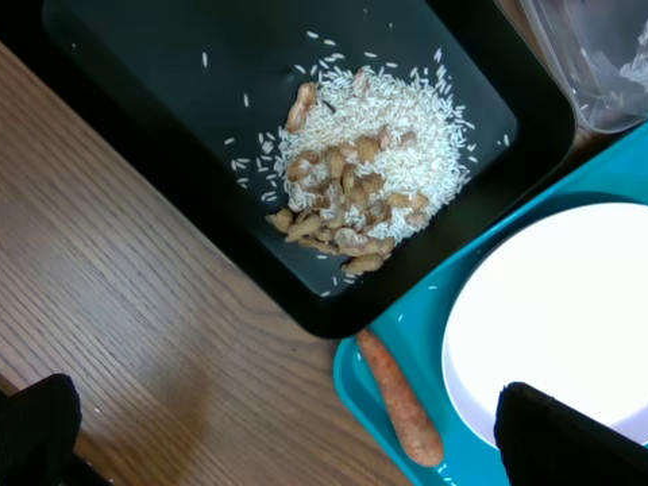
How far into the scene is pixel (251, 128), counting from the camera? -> I'd say 25.9 centimetres.
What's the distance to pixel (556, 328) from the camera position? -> Depth: 31.1 centimetres.
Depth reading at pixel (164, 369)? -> Approximately 30.4 centimetres.
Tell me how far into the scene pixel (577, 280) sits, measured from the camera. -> Close to 30.0 centimetres.
